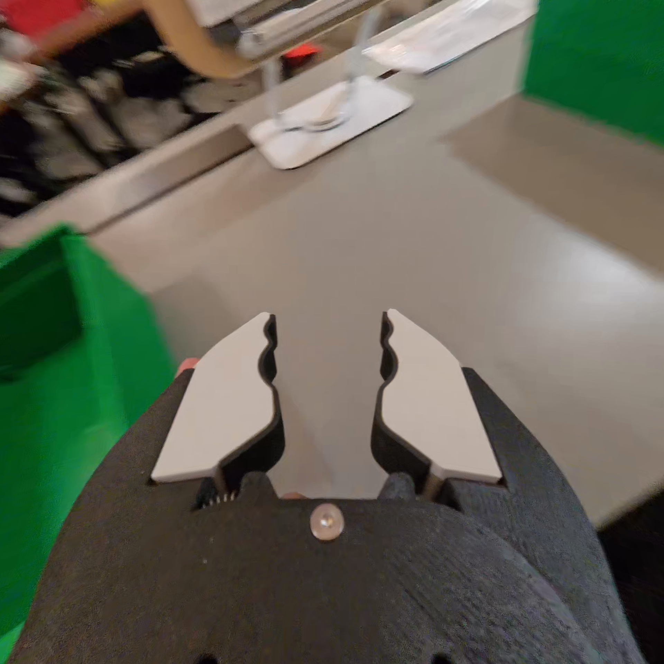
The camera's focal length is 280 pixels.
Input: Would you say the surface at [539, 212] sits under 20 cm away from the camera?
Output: No.
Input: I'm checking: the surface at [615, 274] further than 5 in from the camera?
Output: Yes.
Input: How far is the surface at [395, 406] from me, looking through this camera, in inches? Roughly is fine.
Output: Approximately 3 in.
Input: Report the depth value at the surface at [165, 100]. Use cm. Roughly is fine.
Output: Approximately 260 cm.
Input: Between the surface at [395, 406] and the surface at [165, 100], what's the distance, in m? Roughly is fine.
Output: Approximately 3.69 m.
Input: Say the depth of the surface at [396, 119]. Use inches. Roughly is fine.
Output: Approximately 16 in.
